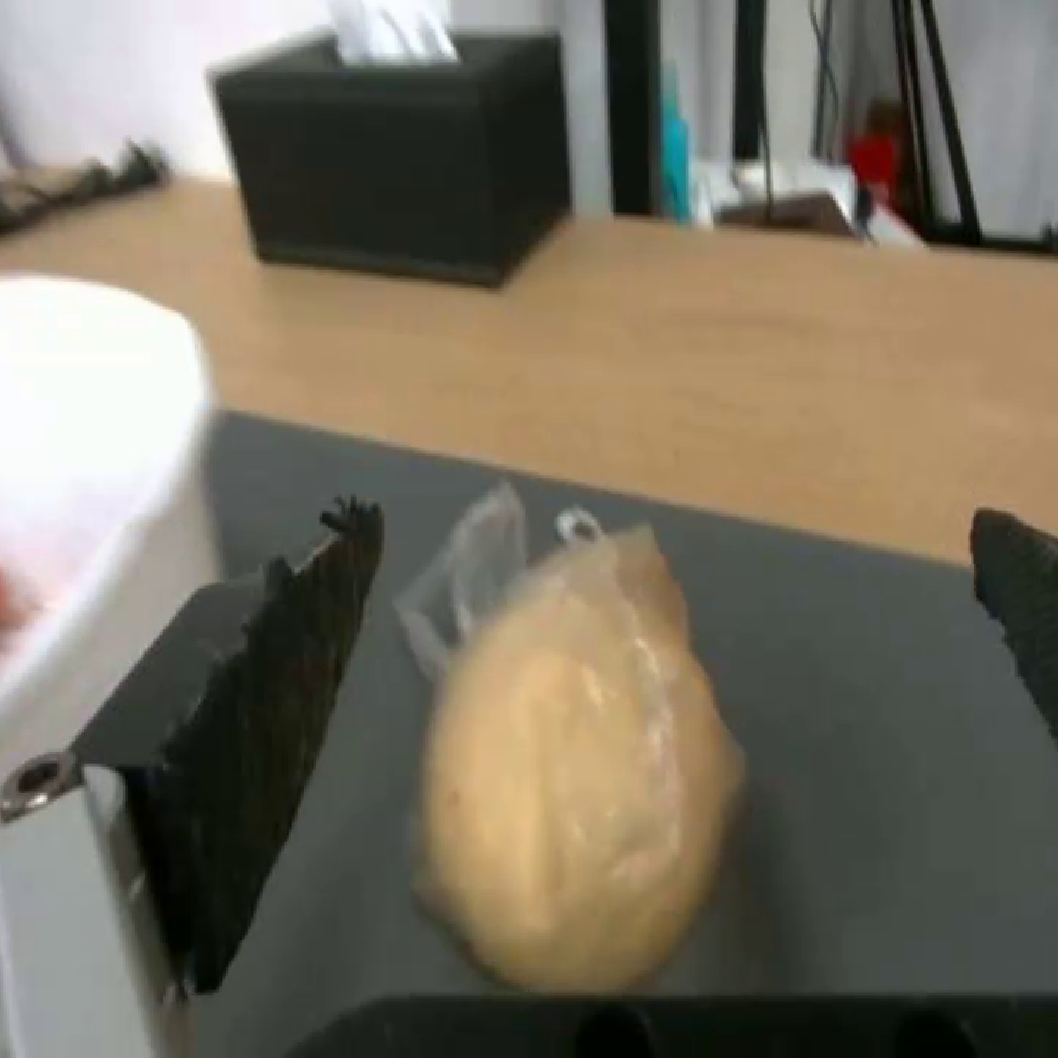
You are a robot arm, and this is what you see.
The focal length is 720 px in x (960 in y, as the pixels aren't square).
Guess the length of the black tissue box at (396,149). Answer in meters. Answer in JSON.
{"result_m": 0.220}
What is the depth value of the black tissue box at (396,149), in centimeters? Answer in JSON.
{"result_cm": 43.1}
